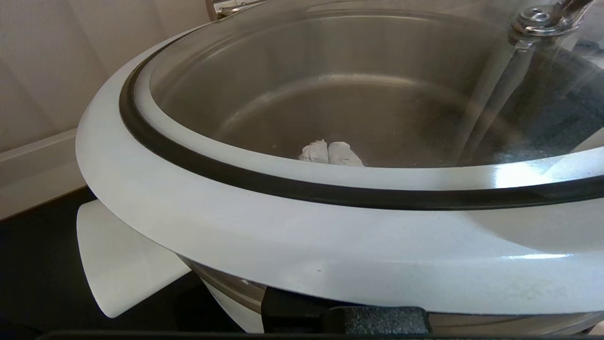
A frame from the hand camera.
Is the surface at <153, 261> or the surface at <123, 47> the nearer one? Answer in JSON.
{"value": "surface at <153, 261>"}

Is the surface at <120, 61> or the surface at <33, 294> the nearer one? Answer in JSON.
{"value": "surface at <33, 294>"}

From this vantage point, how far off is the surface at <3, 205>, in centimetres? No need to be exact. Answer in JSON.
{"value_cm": 33}

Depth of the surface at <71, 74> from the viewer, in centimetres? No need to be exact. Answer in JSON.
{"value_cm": 32}

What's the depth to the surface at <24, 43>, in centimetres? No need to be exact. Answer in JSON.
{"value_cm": 29}

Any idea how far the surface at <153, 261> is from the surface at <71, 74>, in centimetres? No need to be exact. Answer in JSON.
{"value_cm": 28}

